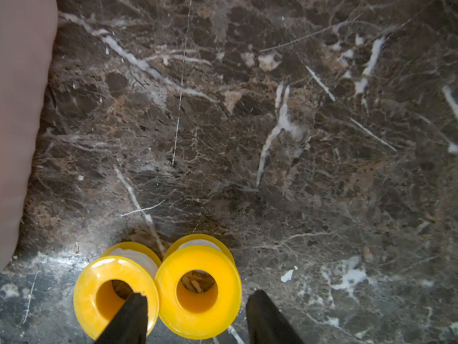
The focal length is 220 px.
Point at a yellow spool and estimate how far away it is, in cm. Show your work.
Pixel: (196, 315)
Edges: (158, 291), (240, 282)
Apparent size = sqrt((240 - 158)**2 + (291 - 282)**2) = 82 px
Actual size ~ 5.4 cm
Depth = focal length * actual size / apparent size = 220 * 5.4 / 82 = 14.5 cm
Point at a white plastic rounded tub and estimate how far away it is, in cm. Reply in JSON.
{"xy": [8, 30], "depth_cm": 11.0}
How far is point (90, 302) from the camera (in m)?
0.14
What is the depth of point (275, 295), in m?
0.17
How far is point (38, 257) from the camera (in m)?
0.17
